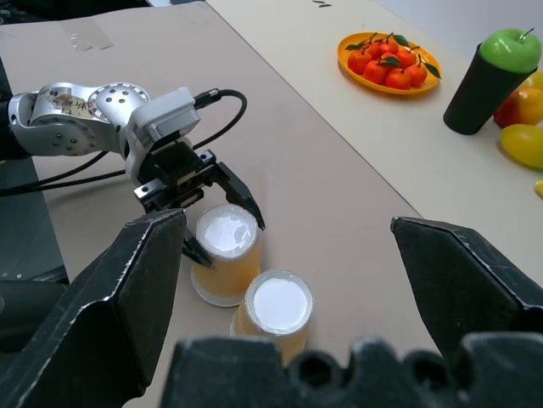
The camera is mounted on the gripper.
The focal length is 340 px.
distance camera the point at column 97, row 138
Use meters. 0.321 m
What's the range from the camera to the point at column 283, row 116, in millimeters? 514 mm
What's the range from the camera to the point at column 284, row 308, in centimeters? 25.1 cm
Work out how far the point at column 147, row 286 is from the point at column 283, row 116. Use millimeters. 472 mm
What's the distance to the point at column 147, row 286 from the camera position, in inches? 2.7 in
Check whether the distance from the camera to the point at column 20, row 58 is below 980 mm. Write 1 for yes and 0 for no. 1
